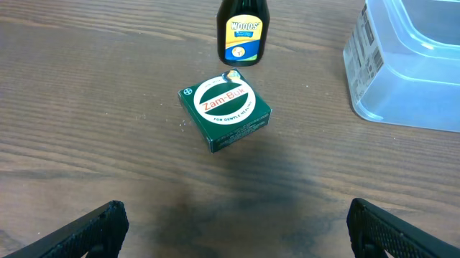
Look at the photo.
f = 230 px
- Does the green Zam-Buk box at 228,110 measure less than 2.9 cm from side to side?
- No.
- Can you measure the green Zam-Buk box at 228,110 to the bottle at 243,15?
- Approximately 9.2 cm.
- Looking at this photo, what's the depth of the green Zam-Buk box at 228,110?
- Approximately 20.9 cm.
